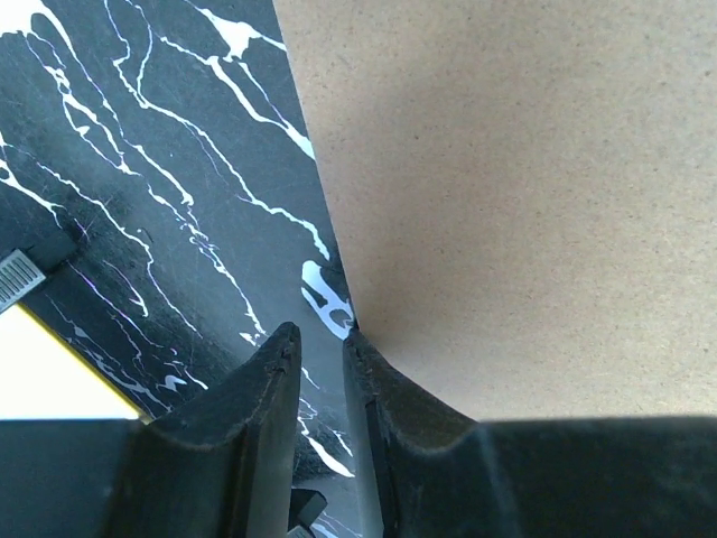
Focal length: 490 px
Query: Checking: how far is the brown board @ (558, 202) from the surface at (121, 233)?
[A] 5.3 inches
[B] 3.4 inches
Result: A
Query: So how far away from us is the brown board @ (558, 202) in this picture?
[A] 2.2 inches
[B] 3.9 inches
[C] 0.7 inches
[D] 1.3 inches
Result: B
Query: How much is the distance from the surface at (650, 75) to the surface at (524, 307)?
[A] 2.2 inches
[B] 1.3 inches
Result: A
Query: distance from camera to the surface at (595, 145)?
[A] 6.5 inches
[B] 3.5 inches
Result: B
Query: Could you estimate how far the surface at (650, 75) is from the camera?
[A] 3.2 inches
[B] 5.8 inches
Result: A
